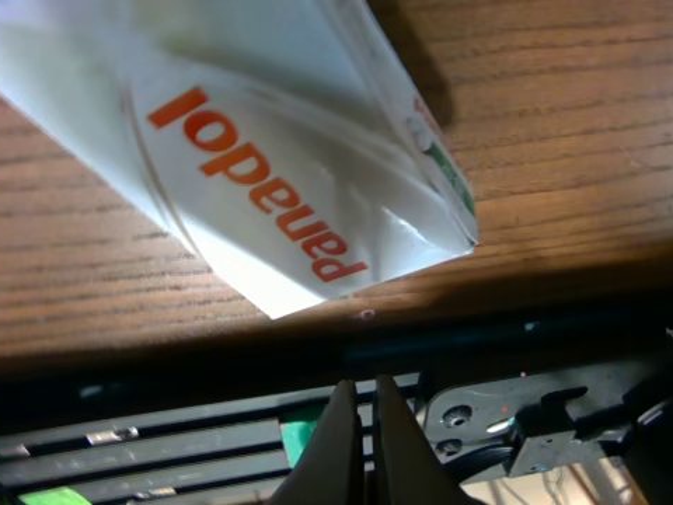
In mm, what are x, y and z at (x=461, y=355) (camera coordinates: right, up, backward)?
(38, -31, -137)

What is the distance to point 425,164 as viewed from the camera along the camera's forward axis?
7.8cm

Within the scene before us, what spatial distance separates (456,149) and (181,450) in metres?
0.122

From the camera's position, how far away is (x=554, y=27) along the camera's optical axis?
94 millimetres

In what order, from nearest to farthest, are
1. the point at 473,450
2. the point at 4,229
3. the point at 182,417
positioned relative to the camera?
the point at 4,229
the point at 182,417
the point at 473,450

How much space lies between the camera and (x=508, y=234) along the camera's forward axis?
0.129 m

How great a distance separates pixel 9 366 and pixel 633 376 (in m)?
0.188

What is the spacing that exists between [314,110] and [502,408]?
0.112m

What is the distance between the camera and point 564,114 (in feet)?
0.351

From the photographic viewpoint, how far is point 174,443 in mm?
141

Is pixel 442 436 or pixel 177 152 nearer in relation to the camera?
pixel 177 152

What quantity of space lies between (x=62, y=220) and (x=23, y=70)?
0.052 metres

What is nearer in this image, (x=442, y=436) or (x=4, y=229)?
(x=4, y=229)

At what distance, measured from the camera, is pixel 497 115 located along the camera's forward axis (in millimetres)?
105

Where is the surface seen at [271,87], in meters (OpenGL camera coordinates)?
(-0.009, 0.024, -0.066)

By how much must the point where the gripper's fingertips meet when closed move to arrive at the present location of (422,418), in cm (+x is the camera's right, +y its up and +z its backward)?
(2.2, -1.6, -4.3)

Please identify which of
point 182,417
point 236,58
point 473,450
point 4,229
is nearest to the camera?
point 236,58

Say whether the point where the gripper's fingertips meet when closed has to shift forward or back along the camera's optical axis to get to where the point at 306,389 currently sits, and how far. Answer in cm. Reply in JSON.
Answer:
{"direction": "forward", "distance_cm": 3.8}

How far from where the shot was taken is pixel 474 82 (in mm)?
99

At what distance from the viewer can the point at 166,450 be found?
0.143m

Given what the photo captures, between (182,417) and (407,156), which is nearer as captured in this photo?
(407,156)

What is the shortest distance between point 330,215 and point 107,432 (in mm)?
102

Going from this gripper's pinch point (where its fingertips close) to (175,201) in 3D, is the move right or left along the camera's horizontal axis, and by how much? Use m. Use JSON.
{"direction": "left", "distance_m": 0.031}

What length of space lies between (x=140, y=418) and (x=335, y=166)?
0.100 m

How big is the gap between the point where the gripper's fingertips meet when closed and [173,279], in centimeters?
6.2

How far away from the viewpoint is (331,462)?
0.062 m

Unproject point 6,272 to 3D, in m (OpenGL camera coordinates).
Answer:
(-0.081, -0.005, -0.115)
